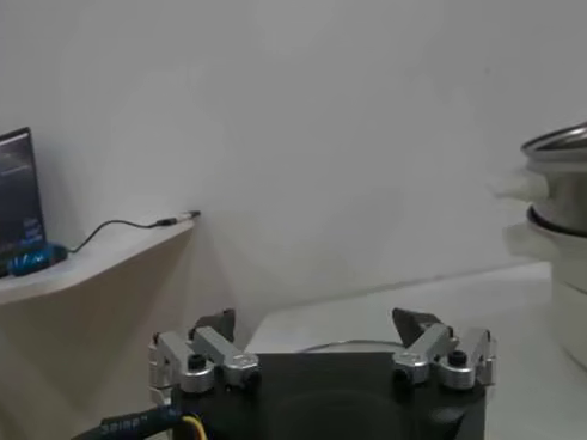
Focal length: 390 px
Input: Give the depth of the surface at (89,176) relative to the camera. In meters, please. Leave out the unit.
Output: 0.791
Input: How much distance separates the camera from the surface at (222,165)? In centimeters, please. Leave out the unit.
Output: 72.6
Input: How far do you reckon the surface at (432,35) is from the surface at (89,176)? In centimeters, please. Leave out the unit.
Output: 68.5
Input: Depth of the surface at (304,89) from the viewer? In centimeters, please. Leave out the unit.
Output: 67.0
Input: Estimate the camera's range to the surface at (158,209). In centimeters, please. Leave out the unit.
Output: 77.1
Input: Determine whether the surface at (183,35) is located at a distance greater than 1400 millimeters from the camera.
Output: Nope.
